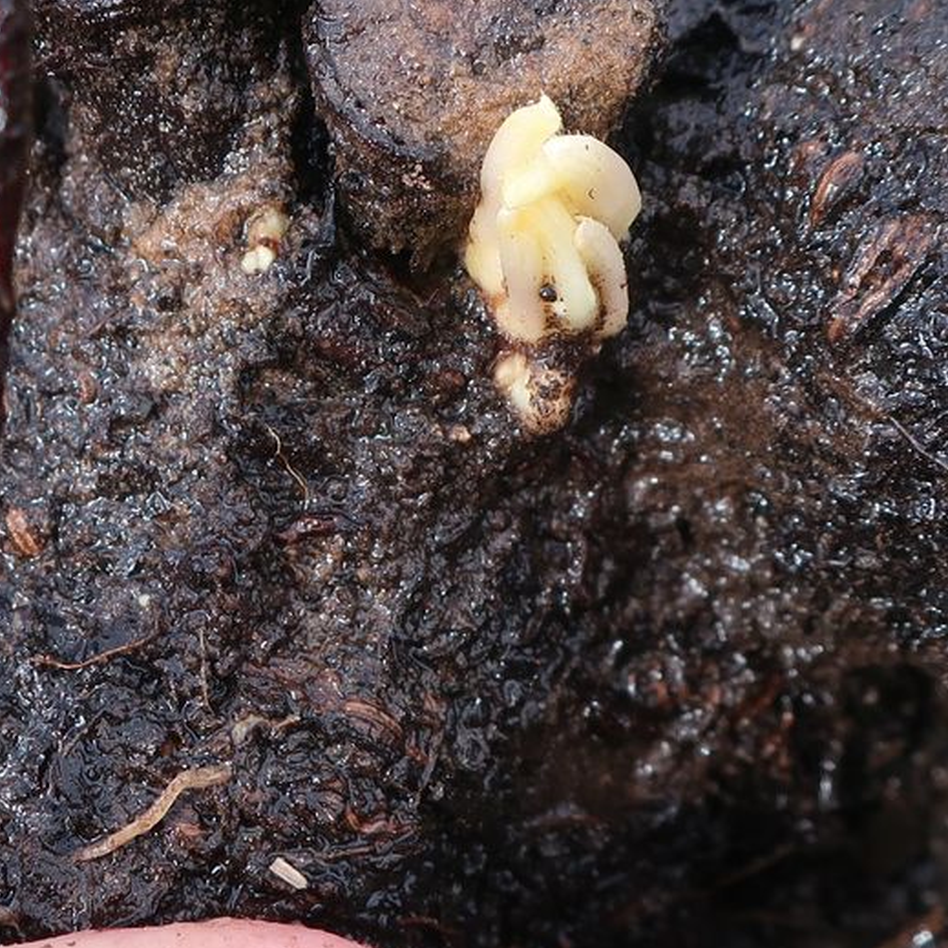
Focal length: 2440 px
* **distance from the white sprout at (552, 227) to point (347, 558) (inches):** 0.9
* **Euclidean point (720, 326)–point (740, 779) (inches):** 1.1
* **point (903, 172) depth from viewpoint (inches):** 5.1
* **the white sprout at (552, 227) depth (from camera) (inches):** 4.8
